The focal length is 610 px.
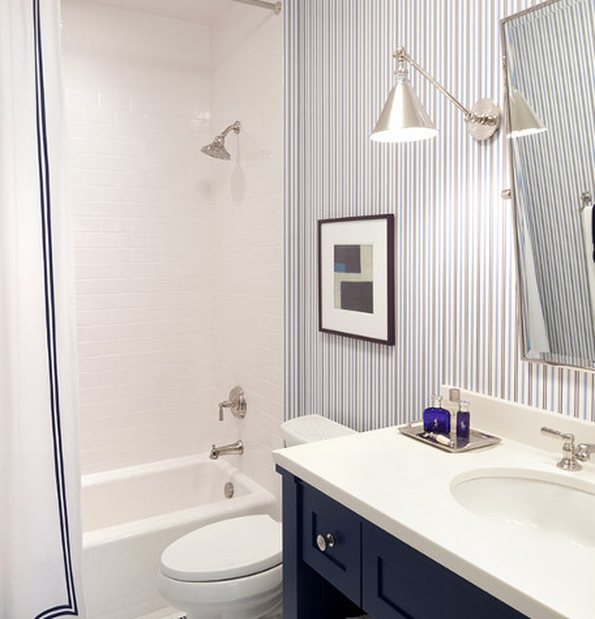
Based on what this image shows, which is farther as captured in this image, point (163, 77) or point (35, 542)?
point (163, 77)

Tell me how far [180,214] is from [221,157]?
492 mm

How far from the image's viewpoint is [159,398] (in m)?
3.12

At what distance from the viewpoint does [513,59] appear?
4.81 feet

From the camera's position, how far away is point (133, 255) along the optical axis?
9.93ft

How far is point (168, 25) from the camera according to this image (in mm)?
3029

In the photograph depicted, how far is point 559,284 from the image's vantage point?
141 centimetres

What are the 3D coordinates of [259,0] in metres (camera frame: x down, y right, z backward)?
(-1.26, -0.16, -2.51)

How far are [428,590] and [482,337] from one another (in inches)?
28.7

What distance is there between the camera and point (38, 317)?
80.9 inches

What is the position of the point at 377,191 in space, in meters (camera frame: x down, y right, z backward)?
(-0.38, 0.26, -1.97)

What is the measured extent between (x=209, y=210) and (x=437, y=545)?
2471 mm

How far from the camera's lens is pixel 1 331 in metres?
2.01

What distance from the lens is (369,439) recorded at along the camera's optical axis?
1.59 meters

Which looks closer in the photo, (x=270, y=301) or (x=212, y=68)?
(x=270, y=301)

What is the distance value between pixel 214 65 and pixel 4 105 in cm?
141

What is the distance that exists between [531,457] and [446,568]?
0.50m

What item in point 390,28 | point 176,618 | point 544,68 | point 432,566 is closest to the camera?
point 432,566

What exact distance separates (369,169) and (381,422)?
32.6 inches

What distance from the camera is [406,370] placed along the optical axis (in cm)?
188

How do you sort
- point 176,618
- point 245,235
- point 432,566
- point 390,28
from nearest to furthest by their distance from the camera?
point 432,566, point 390,28, point 176,618, point 245,235

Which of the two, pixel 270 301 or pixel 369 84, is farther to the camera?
pixel 270 301

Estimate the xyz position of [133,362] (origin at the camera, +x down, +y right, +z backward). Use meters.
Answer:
(0.26, -0.81, -3.05)
